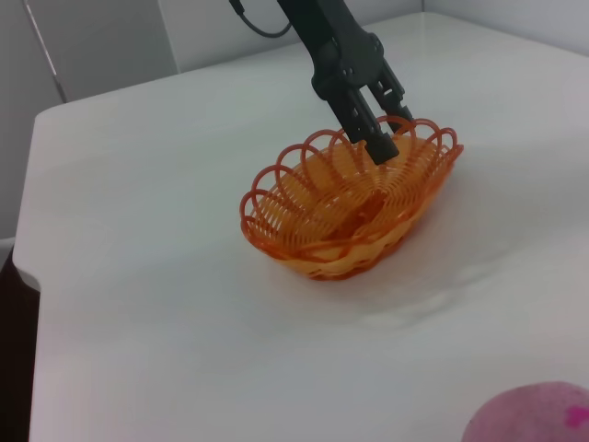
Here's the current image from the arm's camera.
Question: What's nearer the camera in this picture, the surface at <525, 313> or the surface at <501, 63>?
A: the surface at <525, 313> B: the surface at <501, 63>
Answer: A

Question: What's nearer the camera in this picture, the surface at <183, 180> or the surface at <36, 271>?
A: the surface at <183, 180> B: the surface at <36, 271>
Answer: B

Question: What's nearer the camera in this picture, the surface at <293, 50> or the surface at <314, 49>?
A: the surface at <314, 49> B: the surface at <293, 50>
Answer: A

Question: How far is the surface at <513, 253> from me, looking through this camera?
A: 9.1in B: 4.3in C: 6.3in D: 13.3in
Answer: D

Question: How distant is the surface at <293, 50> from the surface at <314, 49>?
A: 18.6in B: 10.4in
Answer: A

